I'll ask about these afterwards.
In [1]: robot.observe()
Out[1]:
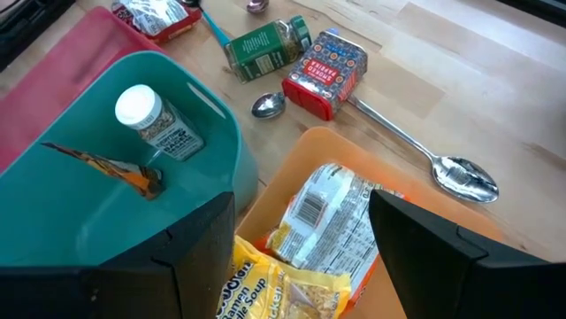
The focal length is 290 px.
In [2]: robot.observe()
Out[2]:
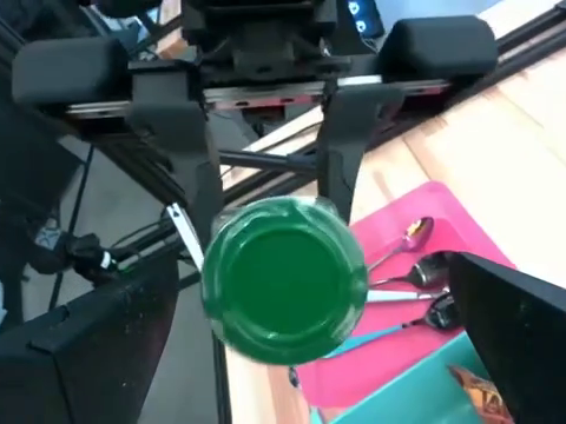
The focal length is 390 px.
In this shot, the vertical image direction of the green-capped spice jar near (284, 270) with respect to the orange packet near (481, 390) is up.
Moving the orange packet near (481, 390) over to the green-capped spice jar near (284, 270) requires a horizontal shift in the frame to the left.
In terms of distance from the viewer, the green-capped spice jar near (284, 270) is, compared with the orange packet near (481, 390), closer.
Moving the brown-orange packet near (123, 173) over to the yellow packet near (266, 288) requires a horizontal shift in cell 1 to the right.
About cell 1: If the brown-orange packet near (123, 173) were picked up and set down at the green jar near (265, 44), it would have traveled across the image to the right.
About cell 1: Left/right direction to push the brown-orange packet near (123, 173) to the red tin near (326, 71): right.
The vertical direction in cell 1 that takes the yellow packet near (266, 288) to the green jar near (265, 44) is up.
